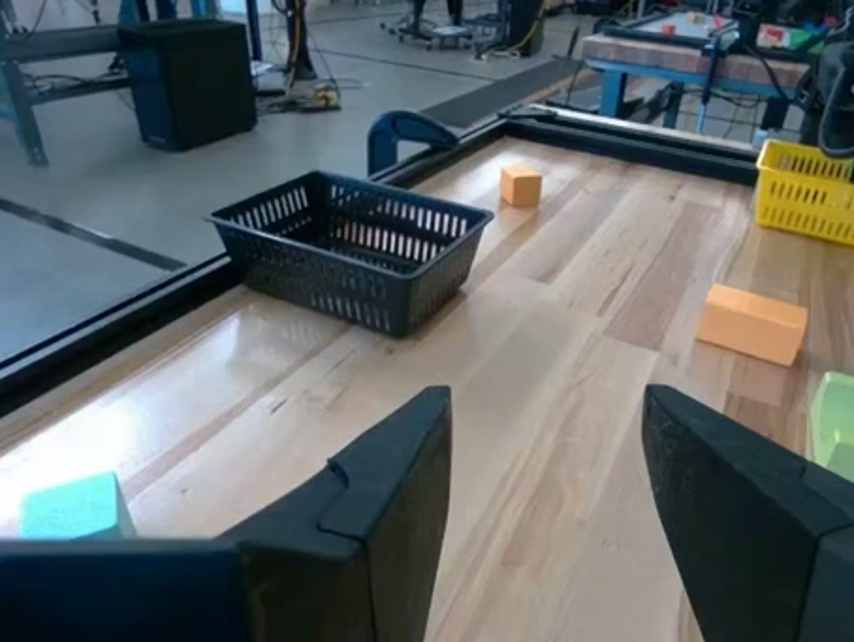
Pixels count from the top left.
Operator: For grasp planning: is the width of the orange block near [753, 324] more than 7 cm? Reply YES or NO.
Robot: NO
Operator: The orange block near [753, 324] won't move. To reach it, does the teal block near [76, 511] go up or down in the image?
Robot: Up
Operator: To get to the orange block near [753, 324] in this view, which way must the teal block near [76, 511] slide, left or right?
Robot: Right
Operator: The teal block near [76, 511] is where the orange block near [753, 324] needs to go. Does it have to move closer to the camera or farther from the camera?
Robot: Closer
